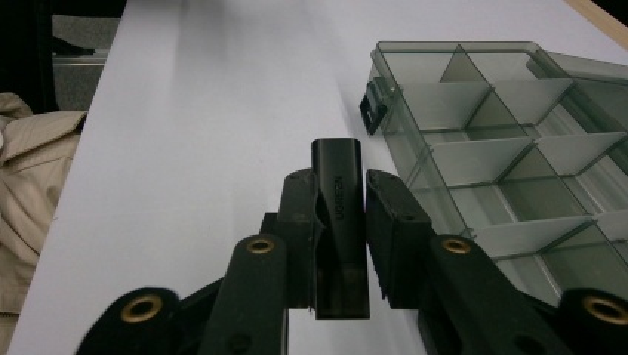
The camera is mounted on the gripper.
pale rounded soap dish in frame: no
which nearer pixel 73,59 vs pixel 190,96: pixel 190,96
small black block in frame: yes
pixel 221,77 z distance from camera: 25cm
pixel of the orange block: can't see any orange block
